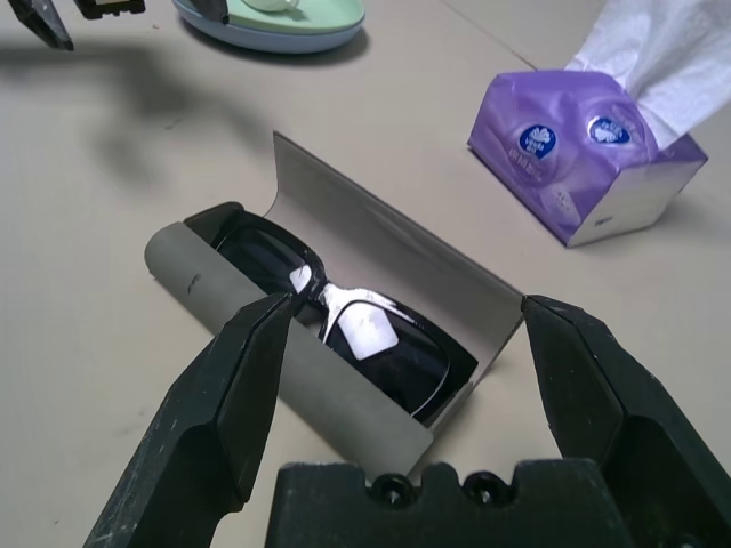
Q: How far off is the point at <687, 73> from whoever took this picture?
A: 26.4 centimetres
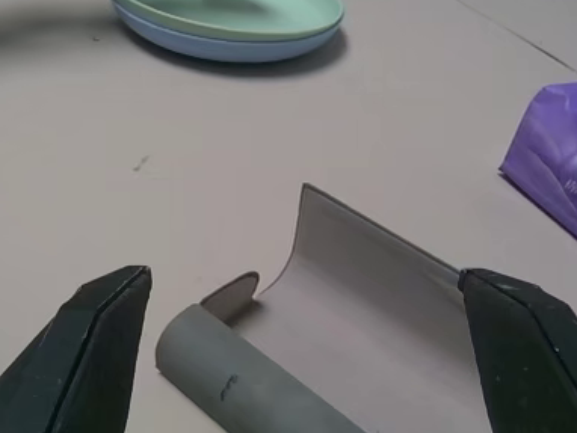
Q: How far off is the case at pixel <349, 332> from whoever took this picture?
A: 25.8 centimetres
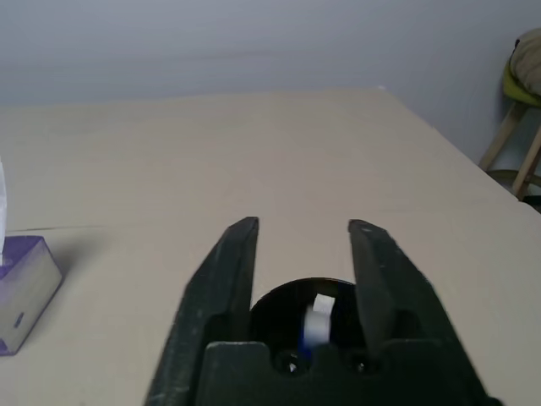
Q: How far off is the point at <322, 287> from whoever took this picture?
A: 19.9 centimetres
